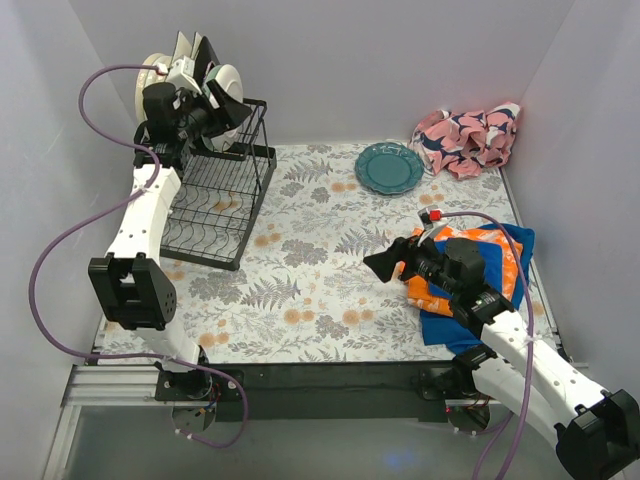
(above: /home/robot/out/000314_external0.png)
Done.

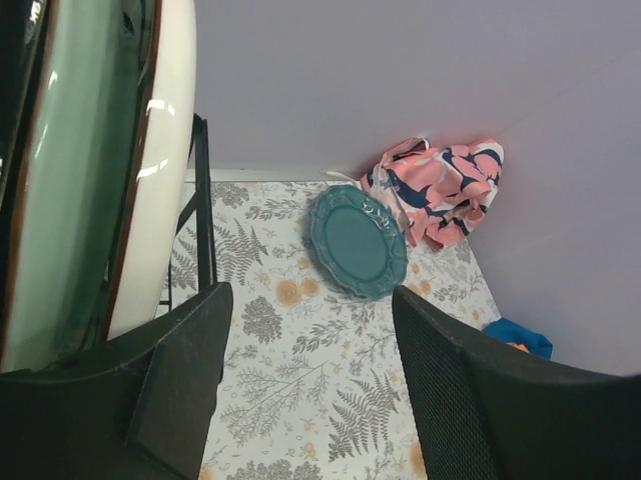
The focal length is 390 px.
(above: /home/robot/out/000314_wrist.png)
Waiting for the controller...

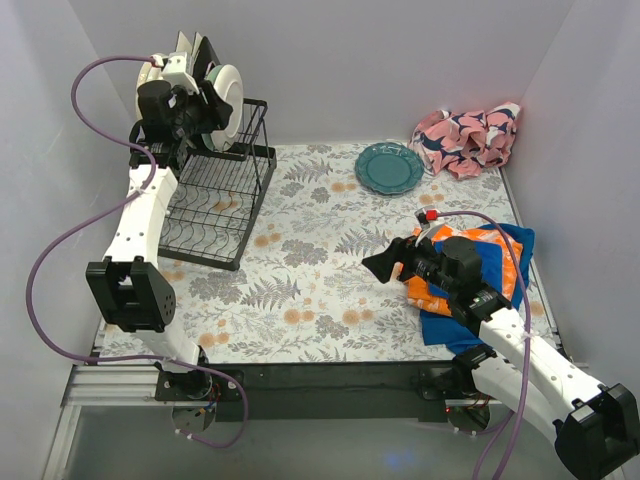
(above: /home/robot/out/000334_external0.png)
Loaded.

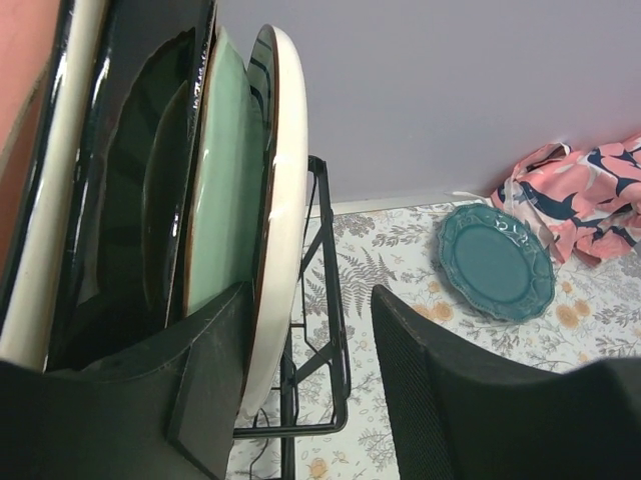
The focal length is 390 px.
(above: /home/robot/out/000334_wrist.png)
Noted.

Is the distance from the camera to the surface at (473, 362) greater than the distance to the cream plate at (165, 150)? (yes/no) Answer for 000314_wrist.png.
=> No.
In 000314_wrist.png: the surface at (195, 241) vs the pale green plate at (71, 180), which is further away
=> The surface at (195, 241).
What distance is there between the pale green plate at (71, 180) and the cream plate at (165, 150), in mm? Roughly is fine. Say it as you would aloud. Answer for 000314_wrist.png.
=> Twenty-eight millimetres.
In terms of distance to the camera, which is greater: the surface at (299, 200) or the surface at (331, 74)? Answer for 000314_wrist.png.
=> The surface at (299, 200).
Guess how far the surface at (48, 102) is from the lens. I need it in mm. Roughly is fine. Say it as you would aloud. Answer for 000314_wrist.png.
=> One hundred five millimetres.
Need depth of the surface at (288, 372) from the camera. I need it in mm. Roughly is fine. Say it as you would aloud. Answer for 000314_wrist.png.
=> Five hundred eleven millimetres.
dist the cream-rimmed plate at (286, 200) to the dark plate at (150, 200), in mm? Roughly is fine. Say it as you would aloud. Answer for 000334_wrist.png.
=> Thirty-nine millimetres.
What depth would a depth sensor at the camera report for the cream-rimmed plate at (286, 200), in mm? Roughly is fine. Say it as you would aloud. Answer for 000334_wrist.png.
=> One hundred twenty-three millimetres.
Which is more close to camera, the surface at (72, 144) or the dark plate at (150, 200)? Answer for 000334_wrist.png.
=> The surface at (72, 144).
